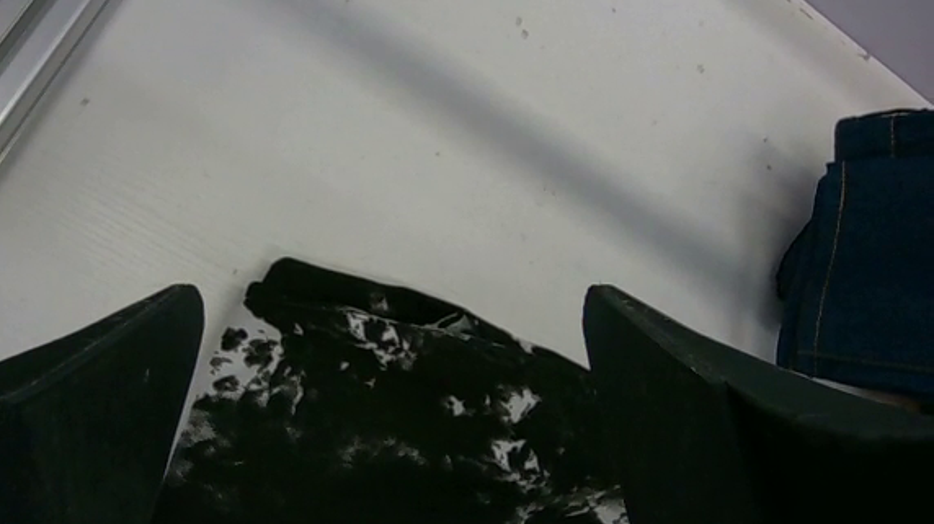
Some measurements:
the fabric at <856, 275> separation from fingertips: 0.422 m.
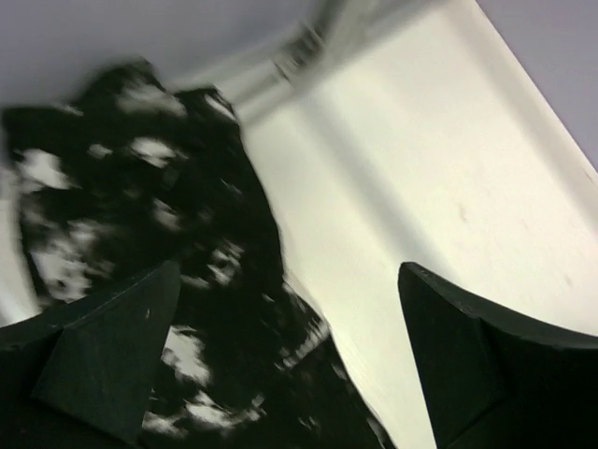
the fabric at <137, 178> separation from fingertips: 0.239 m.
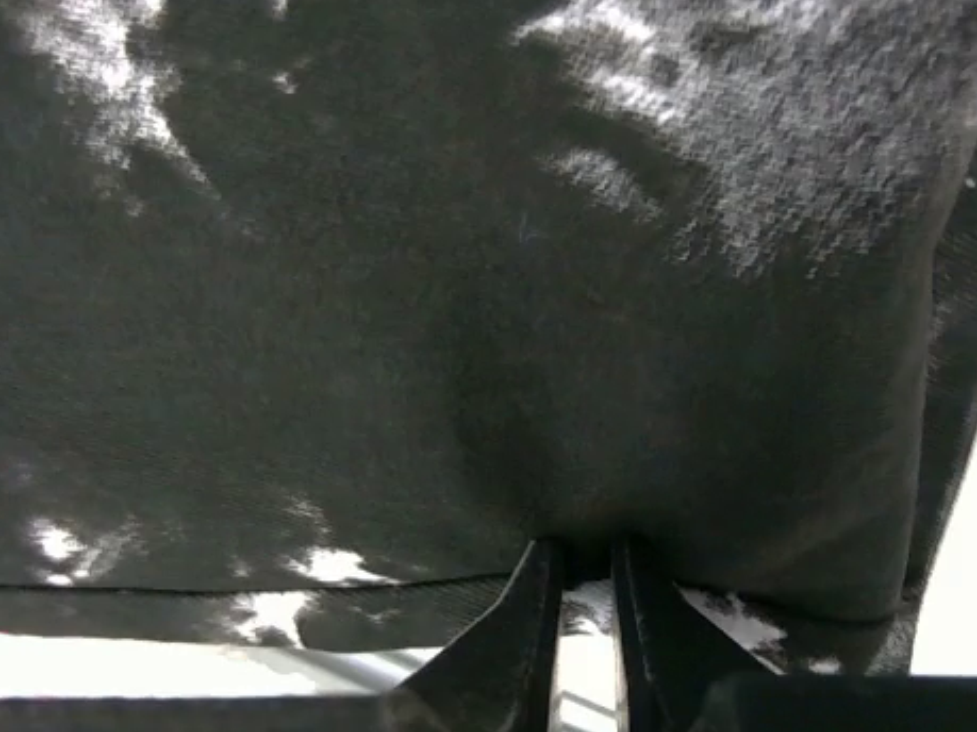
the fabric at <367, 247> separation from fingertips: 0.065 m.
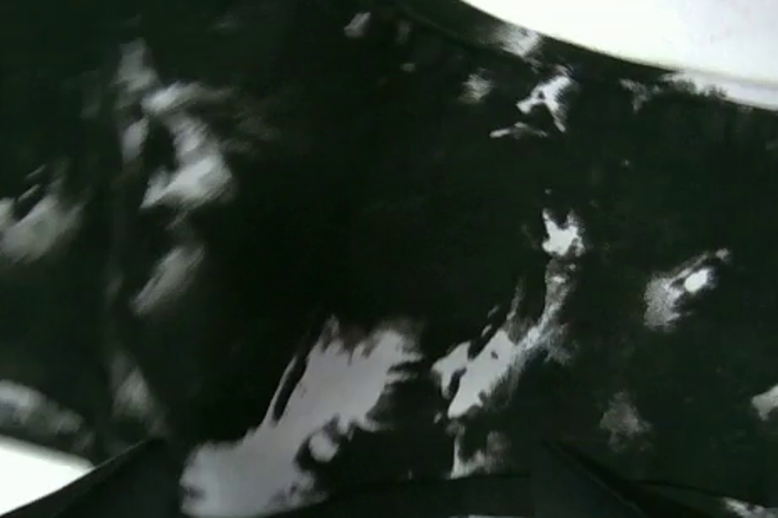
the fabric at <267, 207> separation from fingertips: 0.088 m.
